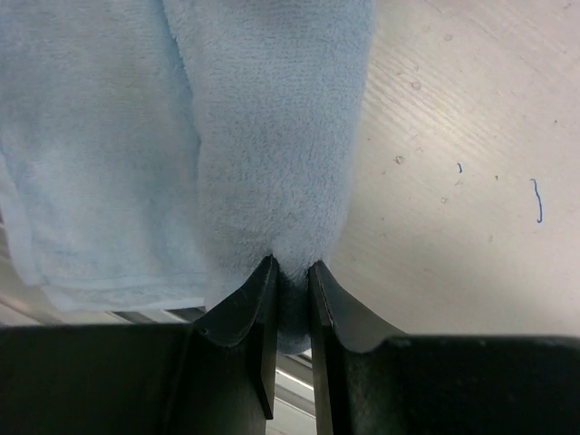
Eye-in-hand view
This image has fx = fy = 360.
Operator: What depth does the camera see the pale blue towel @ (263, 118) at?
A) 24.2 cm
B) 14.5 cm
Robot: B)
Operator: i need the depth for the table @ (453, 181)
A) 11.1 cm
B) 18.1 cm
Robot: B)
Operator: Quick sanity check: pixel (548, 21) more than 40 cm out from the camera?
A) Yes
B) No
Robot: B)
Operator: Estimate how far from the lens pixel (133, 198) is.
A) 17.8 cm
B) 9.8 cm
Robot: A)
